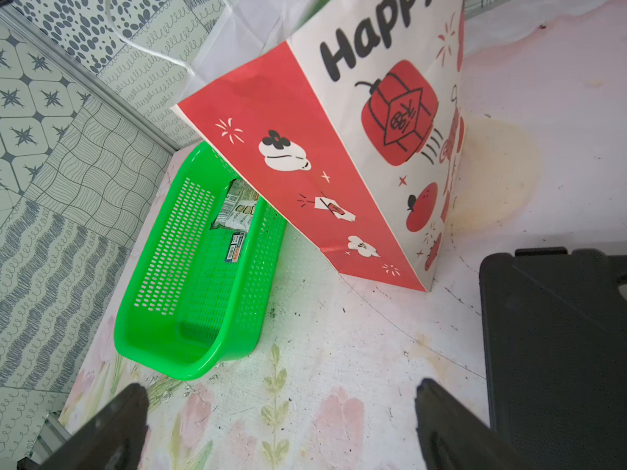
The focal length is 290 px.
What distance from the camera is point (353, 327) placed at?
337 mm

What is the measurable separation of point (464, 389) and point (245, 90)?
0.287 meters

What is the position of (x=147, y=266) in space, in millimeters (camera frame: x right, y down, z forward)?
(-289, 51, 459)

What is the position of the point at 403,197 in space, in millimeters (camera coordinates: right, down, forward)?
(63, -25, 215)

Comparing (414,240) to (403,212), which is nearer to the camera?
(403,212)

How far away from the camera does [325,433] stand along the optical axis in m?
0.302

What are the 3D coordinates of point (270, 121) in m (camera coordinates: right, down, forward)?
(-0.029, -0.071, 0.188)

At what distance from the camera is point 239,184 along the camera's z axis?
21.57 inches

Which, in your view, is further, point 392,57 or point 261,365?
point 261,365

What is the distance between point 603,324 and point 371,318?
17.8cm

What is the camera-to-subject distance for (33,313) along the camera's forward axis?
1.841 feet

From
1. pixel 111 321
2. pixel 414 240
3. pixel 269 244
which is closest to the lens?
pixel 414 240

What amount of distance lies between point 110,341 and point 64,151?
17.81 inches

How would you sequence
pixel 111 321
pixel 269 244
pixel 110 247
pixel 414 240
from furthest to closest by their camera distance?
pixel 110 247 → pixel 111 321 → pixel 269 244 → pixel 414 240

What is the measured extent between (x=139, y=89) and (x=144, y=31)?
177 millimetres

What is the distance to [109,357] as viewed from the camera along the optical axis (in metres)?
0.554

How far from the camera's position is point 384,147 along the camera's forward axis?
0.181 m

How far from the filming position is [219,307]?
1.474 ft

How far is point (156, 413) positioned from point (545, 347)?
0.496m

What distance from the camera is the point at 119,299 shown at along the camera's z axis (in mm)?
635

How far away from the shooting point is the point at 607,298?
203 mm

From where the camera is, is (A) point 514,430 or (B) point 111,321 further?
(B) point 111,321

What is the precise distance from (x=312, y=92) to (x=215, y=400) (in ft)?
1.294
